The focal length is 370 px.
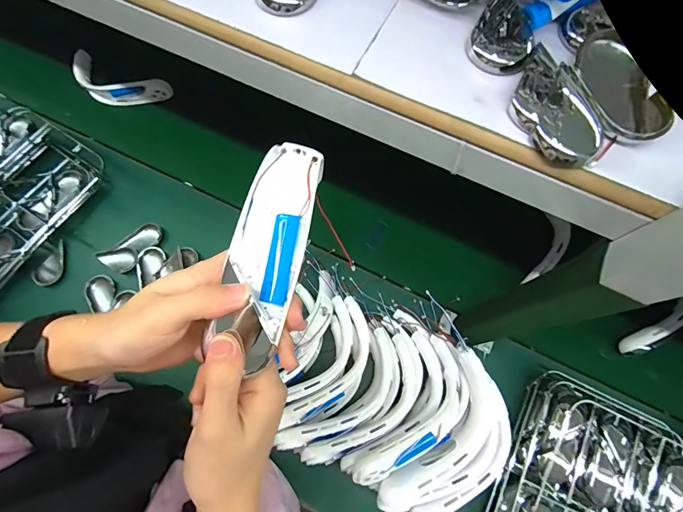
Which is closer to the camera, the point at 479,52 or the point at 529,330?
the point at 479,52

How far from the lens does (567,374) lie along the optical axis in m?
0.62

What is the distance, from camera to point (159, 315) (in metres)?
0.23

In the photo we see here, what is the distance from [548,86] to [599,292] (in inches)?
6.81

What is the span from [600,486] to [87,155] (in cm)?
106.4

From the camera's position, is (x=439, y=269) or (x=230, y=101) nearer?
(x=439, y=269)

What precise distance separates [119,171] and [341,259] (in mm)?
483

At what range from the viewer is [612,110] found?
0.28 m

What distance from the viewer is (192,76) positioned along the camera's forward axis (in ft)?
2.61

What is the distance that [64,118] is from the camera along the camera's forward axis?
32.38 inches

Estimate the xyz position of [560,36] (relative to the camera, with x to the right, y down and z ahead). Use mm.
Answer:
(182, -183, 311)

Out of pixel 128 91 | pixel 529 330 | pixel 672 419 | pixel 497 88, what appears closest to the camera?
pixel 497 88

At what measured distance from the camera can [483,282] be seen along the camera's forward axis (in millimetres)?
700

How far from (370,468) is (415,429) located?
0.08m

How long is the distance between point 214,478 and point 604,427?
635mm

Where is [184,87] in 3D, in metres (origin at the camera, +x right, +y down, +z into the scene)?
(-0.341, -0.366, 0.811)

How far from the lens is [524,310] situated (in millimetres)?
407

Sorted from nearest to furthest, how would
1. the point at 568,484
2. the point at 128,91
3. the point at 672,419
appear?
the point at 568,484 → the point at 672,419 → the point at 128,91

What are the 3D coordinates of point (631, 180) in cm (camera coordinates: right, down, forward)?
(20.3, -5.3, 26.2)

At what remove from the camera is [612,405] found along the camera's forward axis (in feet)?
1.96

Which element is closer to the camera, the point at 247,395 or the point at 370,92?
the point at 247,395

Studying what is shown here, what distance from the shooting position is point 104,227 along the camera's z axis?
2.481 feet

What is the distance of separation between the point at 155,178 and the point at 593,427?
0.92 metres
